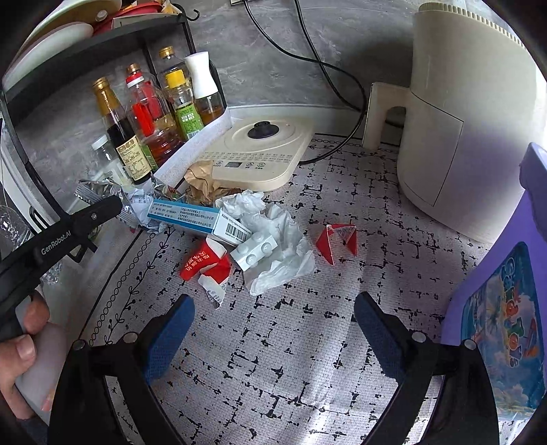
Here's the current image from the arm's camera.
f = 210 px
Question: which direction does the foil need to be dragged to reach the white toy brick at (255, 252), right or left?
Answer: right

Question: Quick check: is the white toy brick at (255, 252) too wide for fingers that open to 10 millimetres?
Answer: yes

